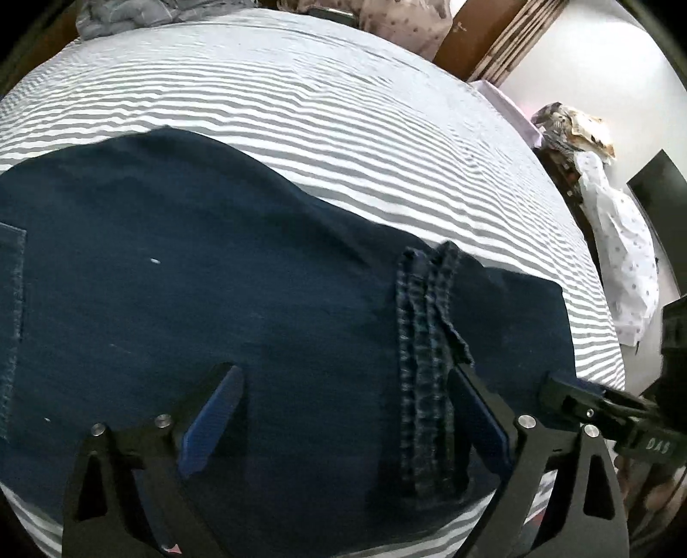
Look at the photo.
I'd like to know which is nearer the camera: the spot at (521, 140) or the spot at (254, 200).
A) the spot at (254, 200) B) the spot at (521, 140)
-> A) the spot at (254, 200)
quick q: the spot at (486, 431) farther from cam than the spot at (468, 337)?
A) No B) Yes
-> A) No
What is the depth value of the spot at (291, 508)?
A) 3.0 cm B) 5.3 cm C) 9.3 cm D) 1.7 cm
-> C) 9.3 cm
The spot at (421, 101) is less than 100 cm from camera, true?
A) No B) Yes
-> B) Yes
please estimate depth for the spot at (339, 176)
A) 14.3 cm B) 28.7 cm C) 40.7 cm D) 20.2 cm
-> D) 20.2 cm
